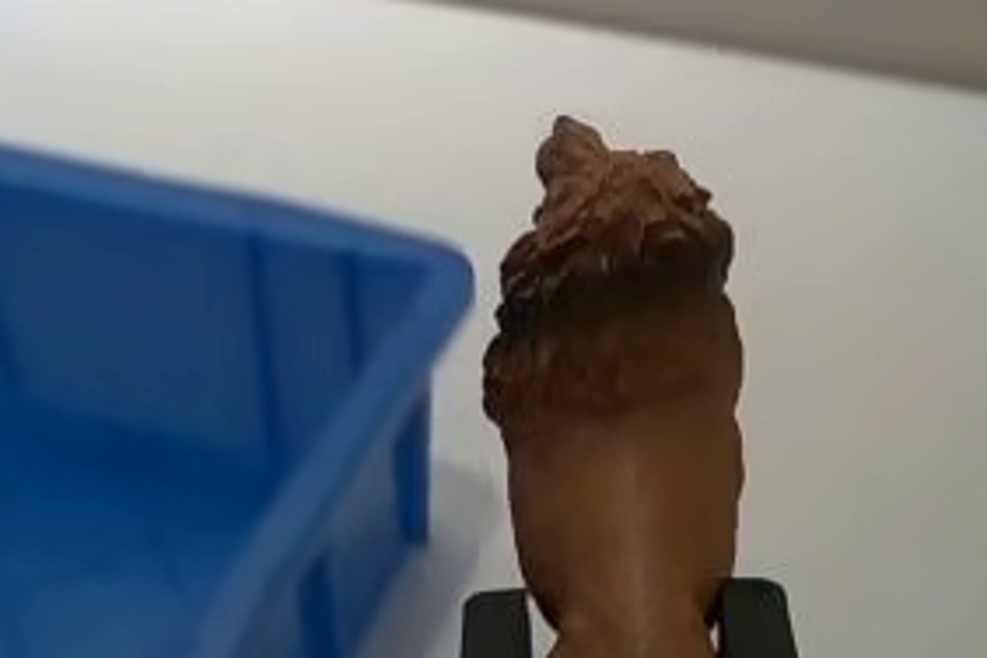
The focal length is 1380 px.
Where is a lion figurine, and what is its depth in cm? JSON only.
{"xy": [614, 453], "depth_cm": 16.4}
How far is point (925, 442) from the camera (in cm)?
37.3
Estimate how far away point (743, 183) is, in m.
0.471
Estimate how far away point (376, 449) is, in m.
0.259
